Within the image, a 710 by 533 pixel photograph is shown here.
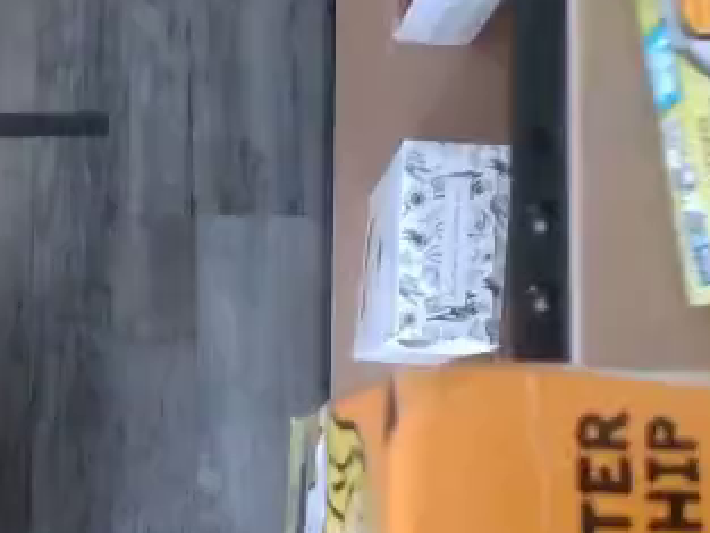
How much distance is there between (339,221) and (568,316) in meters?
0.633

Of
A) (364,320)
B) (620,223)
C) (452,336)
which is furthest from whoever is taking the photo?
(364,320)

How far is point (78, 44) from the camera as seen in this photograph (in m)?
1.047

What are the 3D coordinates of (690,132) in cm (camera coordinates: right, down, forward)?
(7.5, -3.0, 31.3)

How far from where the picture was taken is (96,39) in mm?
1049

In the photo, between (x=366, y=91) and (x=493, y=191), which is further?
(x=366, y=91)

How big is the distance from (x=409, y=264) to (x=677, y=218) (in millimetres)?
464

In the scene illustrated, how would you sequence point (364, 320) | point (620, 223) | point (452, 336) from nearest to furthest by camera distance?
1. point (620, 223)
2. point (452, 336)
3. point (364, 320)

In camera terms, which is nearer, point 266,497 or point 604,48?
point 604,48

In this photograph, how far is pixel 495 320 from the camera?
0.790 meters

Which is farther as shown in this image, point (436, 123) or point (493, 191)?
point (436, 123)

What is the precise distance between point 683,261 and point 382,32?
684mm

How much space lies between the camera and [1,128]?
3.387 ft

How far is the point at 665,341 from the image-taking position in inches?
13.00

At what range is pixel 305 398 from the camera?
3.359 ft

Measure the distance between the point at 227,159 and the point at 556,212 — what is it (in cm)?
71.7

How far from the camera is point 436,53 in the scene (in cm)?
99.0

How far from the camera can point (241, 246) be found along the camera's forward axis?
1036 millimetres

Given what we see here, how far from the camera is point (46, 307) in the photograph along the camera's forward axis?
101.4 cm

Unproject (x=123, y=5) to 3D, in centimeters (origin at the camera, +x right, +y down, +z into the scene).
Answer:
(-17.9, -20.2, 105.5)

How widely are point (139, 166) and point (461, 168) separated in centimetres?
32.8

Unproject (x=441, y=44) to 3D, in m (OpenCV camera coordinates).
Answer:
(0.061, -0.159, 0.990)

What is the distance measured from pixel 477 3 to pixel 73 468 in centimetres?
44.1
